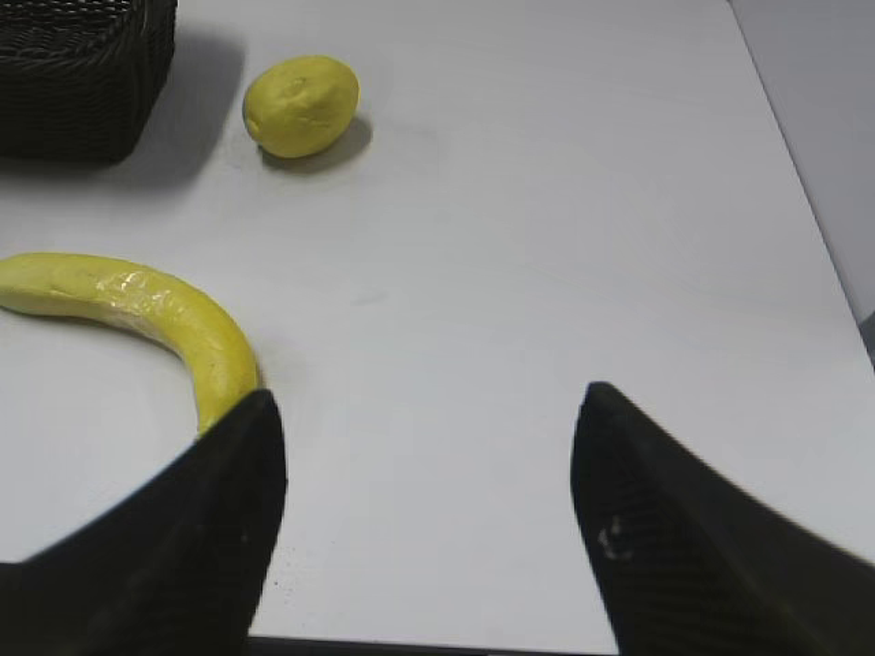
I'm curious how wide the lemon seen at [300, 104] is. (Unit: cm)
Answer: Around 8.8 cm, I'd say.
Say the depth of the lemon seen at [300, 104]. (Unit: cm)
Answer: Its depth is about 46.9 cm.
